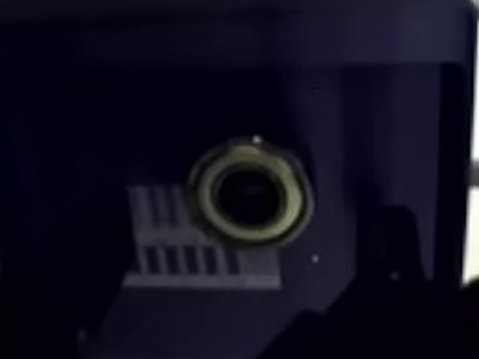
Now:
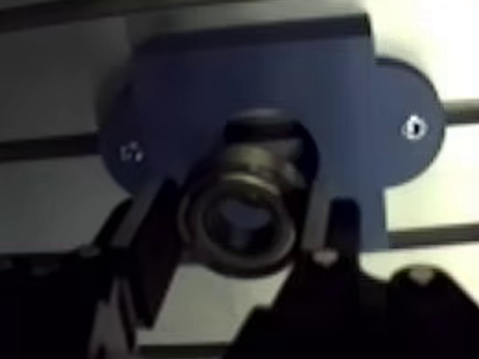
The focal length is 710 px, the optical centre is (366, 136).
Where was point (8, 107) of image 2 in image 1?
out of view
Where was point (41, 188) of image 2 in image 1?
out of view
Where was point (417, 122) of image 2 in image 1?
out of view
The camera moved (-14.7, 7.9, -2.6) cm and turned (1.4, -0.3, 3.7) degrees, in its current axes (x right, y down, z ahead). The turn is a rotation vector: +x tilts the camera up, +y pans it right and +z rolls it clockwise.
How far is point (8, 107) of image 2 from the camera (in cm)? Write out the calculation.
Match in image 1: out of view, so can't triangulate
Estimated depth ≈ 23.4 cm
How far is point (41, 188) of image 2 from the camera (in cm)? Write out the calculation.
Match in image 1: out of view, so can't triangulate
Estimated depth ≈ 24.9 cm
